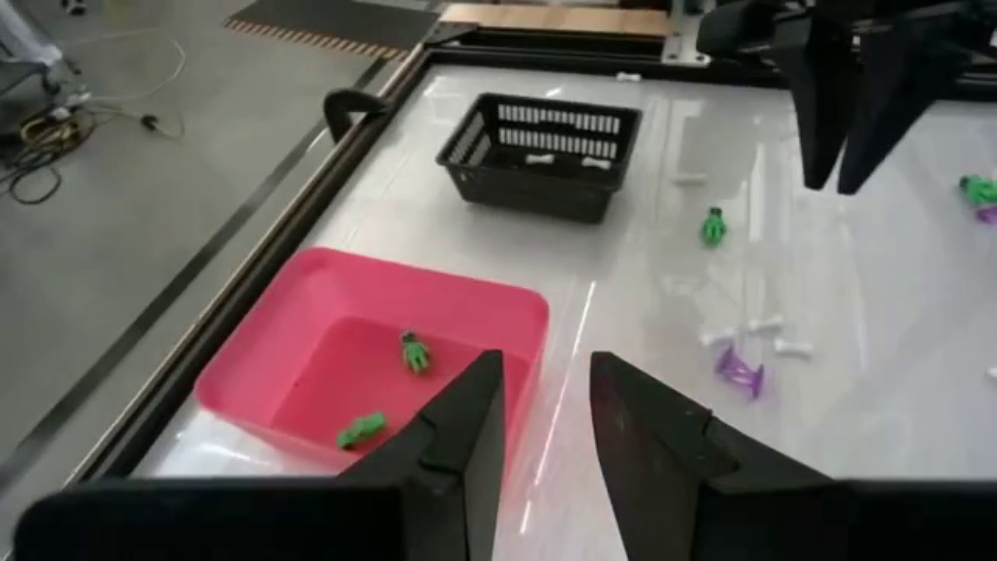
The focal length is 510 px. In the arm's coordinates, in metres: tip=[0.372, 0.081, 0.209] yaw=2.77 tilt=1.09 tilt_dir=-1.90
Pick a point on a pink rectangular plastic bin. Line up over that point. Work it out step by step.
Pink rectangular plastic bin: pixel (312, 318)
Where the gripper would land: below the picture
Gap right in the picture ≈ -0.167 m
Gap up in the picture ≈ 0.171 m
Picture right, in the arm's axes = (cos(yaw), sin(yaw)) = (cos(2.77), sin(2.77)) = (-0.932, 0.363)
Picture up, in the arm's axes = (-sin(yaw), cos(yaw)) = (-0.363, -0.932)
Move = gap right · picture right + gap up · picture up = -0.167 · (-0.932, 0.363) + 0.171 · (-0.363, -0.932) = (0.094, -0.220) m
Goal = tip + move = (0.372, 0.081) + (0.094, -0.220) = (0.466, -0.139) m
Length of the move = √(0.094² + (-0.220)²) = 0.239 m
Lined up already (within 0.02 m)? 0.239 ≥ 0.02, so no
